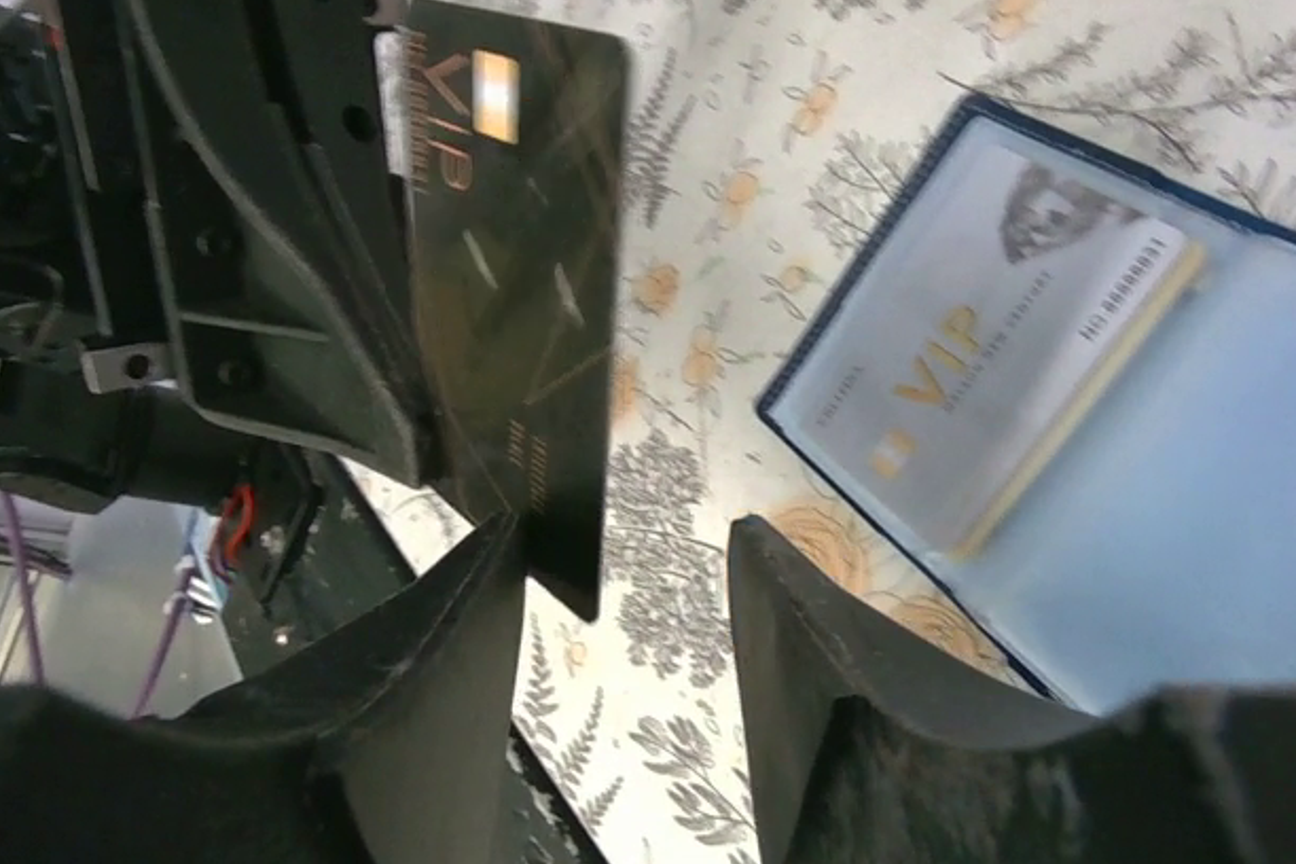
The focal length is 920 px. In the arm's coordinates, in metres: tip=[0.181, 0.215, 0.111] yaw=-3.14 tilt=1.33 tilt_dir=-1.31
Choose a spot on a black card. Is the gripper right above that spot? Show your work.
Black card: at (513, 79)
Spot straight below the gripper: (626, 529)
Error right in the picture ≈ 0.025 m (measured in the arm's xy plane; from this camera angle, the point appears left of the landing spot)
Error up in the picture ≈ 0.049 m
Picture right, in the arm's axes = (cos(yaw), sin(yaw)) = (cos(-3.14), sin(-3.14)) = (-1.000, -0.002)
Picture up, in the arm's axes = (-sin(yaw), cos(yaw)) = (0.002, -1.000)
Move = error right × picture right + error up × picture up = 0.025 × (-1.000, -0.002) + 0.049 × (0.002, -1.000) = (-0.025, -0.049) m
Target = tip + move = (0.181, 0.215) + (-0.025, -0.049) = (0.156, 0.166) m
Length of the move = √((-0.025)² + (-0.049)²) = 0.055 m
Lined up (within 0.02 m)? 0.055 ≥ 0.02, so no
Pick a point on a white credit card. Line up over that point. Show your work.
White credit card: at (1017, 289)
Spot straight below the gripper: (626, 529)
Error right in the picture ≈ 0.032 m
Error up in the picture ≈ 0.065 m
Picture right, in the arm's axes = (cos(yaw), sin(yaw)) = (cos(-3.14), sin(-3.14)) = (-1.000, -0.002)
Picture up, in the arm's axes = (-sin(yaw), cos(yaw)) = (0.002, -1.000)
Move = error right × picture right + error up × picture up = 0.032 × (-1.000, -0.002) + 0.065 × (0.002, -1.000) = (-0.032, -0.065) m
Target = tip + move = (0.181, 0.215) + (-0.032, -0.065) = (0.149, 0.150) m
Length of the move = √((-0.032)² + (-0.065)²) = 0.072 m
Lined up already (within 0.02 m)? 0.072 ≥ 0.02, so no
